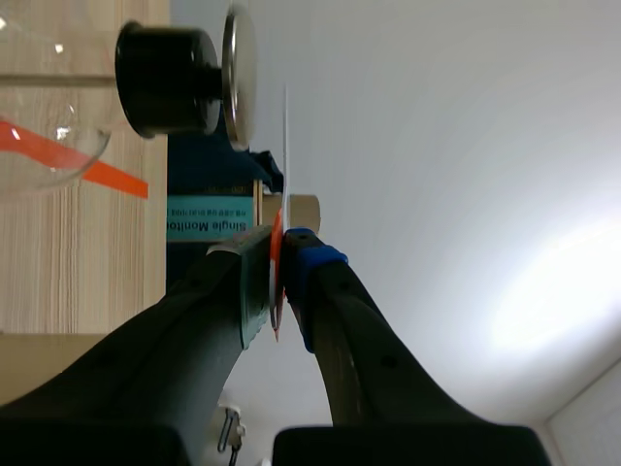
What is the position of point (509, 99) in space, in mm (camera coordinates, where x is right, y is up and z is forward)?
(507, 344, 986)

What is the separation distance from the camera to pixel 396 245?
51.01 inches

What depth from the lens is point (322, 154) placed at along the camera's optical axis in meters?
1.07

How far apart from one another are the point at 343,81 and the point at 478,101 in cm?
36.1

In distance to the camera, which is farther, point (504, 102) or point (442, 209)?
point (442, 209)

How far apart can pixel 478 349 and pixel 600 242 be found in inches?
28.33

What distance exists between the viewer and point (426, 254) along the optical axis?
1.33m

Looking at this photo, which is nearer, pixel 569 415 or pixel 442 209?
pixel 442 209

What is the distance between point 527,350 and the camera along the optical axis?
1.76 meters

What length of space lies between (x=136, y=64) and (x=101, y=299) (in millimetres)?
273

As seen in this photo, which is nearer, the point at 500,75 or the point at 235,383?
the point at 500,75

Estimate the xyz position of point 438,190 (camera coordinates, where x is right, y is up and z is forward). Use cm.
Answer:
(37.0, 12.1, 115.3)

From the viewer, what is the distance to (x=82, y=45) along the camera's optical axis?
0.12 m

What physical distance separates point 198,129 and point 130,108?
22 mm

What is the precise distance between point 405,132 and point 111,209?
847 millimetres

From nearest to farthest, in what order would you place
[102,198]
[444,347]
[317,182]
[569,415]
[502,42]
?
[102,198] → [502,42] → [317,182] → [444,347] → [569,415]

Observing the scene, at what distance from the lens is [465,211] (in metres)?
1.20

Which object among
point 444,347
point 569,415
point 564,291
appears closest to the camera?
point 564,291

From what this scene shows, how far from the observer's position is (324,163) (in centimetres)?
108.4

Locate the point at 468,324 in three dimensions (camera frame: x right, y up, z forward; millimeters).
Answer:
(646, -401, 1609)

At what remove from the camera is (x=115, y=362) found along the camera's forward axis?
0.204ft

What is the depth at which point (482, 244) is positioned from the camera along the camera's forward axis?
1.29 metres

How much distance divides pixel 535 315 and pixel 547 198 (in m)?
0.63
